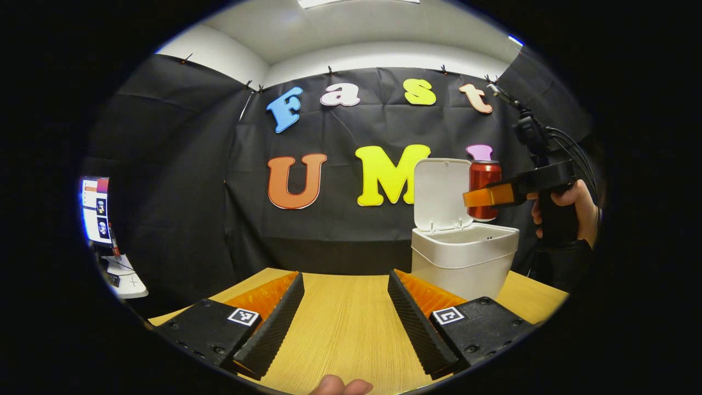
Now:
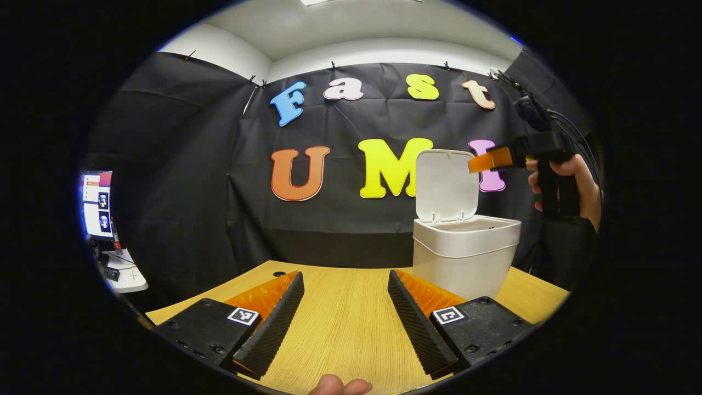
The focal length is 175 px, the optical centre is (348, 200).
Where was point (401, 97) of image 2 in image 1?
[398, 102]
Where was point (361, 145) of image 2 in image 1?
[358, 152]
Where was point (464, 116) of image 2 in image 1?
[461, 120]
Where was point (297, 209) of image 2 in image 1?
[294, 217]
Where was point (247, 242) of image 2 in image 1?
[244, 249]
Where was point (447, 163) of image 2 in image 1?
[445, 171]
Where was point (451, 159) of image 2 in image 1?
[449, 167]
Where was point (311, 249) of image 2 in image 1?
[309, 257]
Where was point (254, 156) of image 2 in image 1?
[250, 163]
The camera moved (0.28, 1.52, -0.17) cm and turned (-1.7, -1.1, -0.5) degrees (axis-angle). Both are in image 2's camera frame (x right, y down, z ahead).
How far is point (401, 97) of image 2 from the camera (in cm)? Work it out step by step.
Match in image 1: (398, 102)
Lens distortion: too large to triangulate
Estimated depth ≈ 72.0 cm
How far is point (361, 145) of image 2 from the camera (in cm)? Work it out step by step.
Match in image 1: (358, 152)
Lens distortion: too large to triangulate
Estimated depth ≈ 74.5 cm
